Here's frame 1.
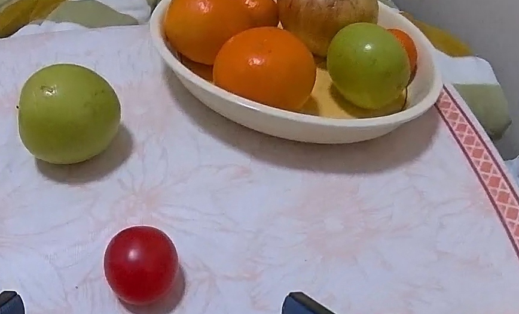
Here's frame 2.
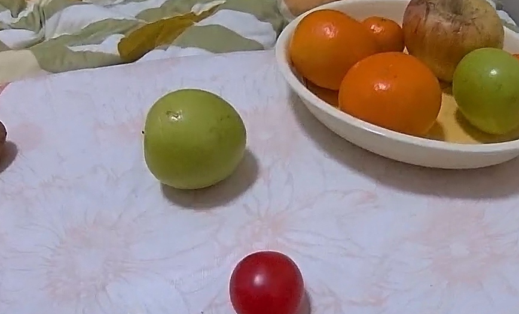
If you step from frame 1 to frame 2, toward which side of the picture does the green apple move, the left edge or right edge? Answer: right edge
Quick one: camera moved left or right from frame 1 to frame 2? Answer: left
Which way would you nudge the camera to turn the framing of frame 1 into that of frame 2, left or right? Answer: left
